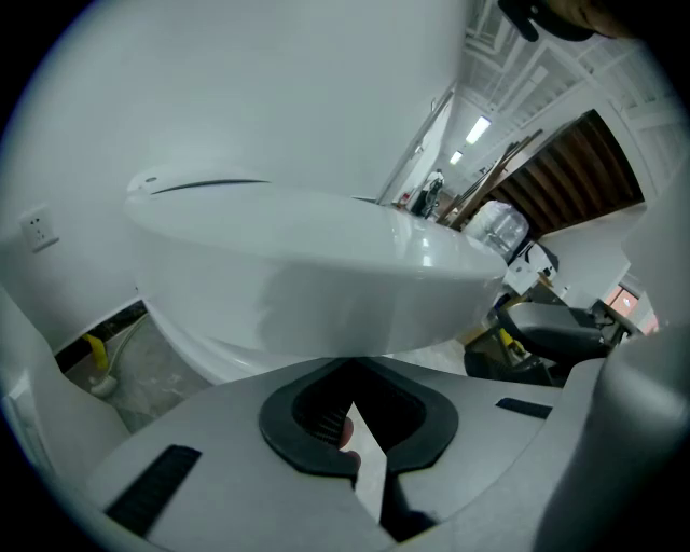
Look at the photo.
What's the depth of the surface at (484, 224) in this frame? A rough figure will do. Close to 65 in.
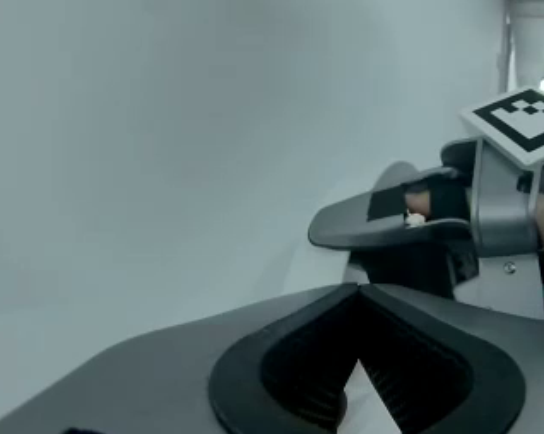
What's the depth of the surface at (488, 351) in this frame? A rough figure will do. Close to 2 in.
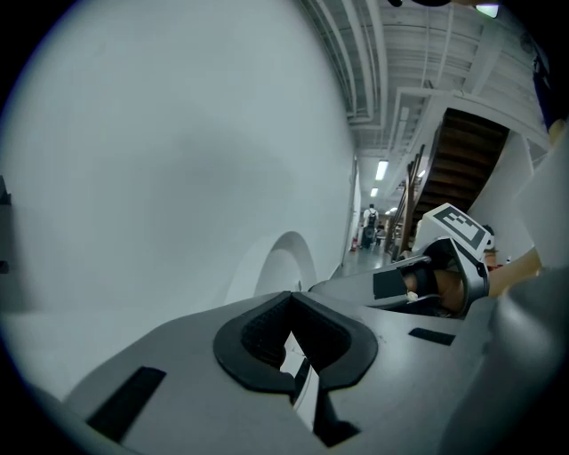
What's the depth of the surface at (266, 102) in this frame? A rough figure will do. Close to 12 in.
